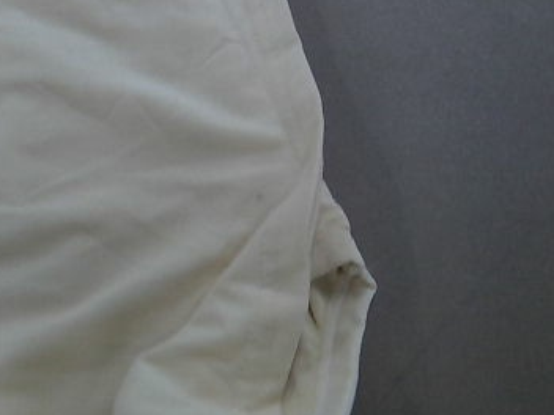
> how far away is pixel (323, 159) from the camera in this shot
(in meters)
0.329 m.
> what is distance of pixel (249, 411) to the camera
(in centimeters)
25.4 cm.
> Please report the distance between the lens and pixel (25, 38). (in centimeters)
34.8 cm.
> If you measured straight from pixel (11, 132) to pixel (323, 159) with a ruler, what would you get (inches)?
5.5 in.
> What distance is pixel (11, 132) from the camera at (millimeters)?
321 mm.
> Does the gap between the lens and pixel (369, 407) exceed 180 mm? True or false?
True.
